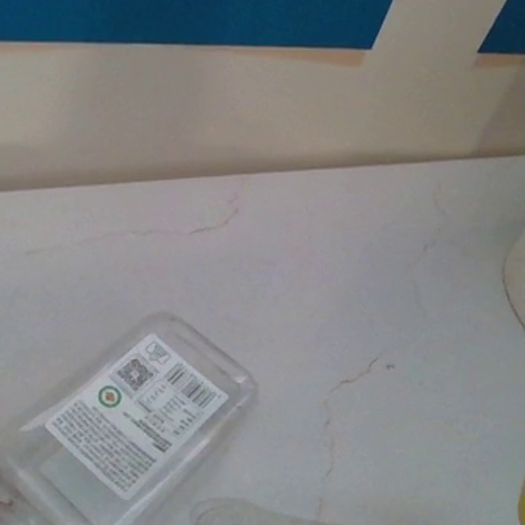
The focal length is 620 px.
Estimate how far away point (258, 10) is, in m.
0.467
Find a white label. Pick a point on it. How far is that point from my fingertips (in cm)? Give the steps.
Where the fingertips would meet: pixel (215, 485), depth ≈ 9.4 cm
White label: pixel (127, 422), depth ≈ 32.5 cm
Forward = object depth − fingertip depth = 32.5 − 9.4 = 23.1 cm
Right of the fingertips ≈ -4.3 cm
Down from the fingertips ≈ 5.3 cm
Total distance = √(forward² + right² + down²) = √(23.1² + (-4.3)² + 5.3²) = 24.1 cm
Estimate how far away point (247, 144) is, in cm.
56.8
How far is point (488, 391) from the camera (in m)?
0.460
